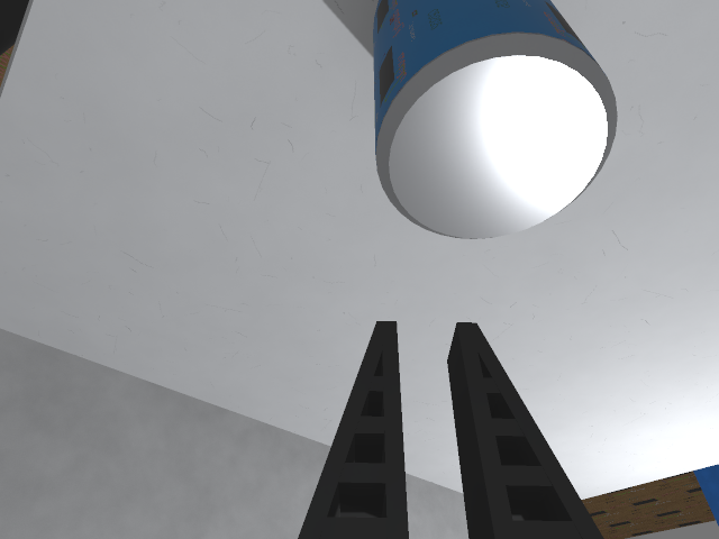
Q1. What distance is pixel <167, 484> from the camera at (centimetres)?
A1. About 52cm from the camera.

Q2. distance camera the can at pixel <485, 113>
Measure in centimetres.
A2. Somewhere near 14cm.

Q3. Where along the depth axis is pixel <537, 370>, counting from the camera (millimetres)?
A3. 446mm or so.

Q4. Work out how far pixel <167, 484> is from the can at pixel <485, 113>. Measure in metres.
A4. 0.54m or so.

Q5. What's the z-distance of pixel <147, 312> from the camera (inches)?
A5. 15in, roughly.

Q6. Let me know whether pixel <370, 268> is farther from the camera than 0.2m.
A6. yes

